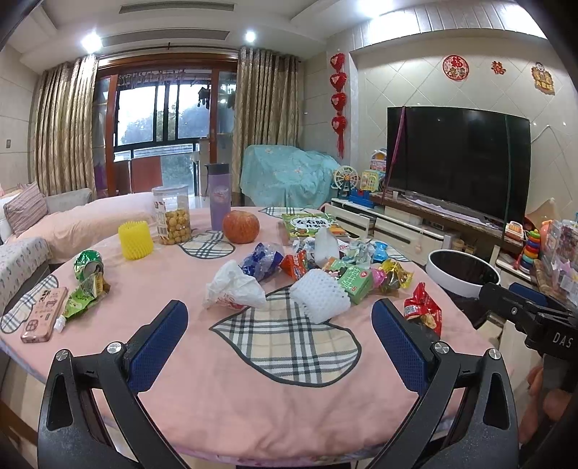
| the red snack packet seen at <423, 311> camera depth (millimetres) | 234 |
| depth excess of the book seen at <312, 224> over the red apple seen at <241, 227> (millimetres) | 88 |
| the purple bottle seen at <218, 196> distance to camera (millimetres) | 604 |
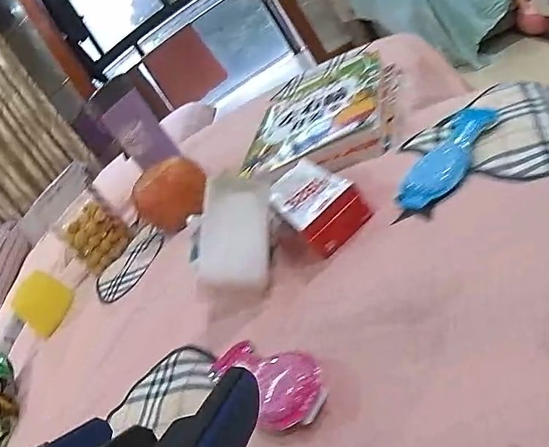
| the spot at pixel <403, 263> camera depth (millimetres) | 249 |
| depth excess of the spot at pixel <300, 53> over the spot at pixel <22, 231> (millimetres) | 1140 |
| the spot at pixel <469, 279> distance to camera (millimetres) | 208 |
